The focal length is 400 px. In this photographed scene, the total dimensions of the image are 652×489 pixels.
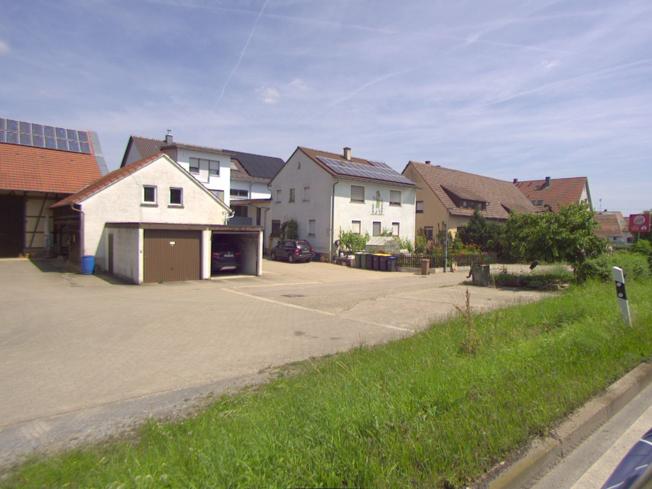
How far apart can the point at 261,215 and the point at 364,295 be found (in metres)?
25.7

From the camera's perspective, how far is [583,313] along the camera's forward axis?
26.1 ft

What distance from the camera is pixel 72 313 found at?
34.3ft

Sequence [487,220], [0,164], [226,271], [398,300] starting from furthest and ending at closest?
1. [487,220]
2. [0,164]
3. [226,271]
4. [398,300]

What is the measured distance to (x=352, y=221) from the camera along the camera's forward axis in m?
33.1

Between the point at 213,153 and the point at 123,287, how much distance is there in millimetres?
23291

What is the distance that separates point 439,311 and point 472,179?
44611mm

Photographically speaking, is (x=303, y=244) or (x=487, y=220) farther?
(x=487, y=220)

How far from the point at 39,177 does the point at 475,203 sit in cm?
4080

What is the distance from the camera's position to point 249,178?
1576 inches

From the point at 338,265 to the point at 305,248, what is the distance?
290 centimetres

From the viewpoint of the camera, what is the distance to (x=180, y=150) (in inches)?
1394

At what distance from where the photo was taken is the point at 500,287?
57.4 ft

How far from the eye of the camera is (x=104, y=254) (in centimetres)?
2129

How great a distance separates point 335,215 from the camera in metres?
31.8

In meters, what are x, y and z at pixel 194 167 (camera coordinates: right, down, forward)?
(-11.90, -6.69, 36.50)

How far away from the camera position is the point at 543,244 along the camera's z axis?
16832 mm

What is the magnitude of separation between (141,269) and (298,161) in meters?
20.2

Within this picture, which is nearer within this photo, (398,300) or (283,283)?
(398,300)

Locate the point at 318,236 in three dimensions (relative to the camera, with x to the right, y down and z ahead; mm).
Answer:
(-634, -661, 32683)

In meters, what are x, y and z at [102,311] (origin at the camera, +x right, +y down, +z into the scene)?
(-5.97, 1.72, 10.85)

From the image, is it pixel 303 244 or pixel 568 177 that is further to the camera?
pixel 568 177

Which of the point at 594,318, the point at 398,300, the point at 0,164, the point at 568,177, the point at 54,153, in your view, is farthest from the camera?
the point at 568,177
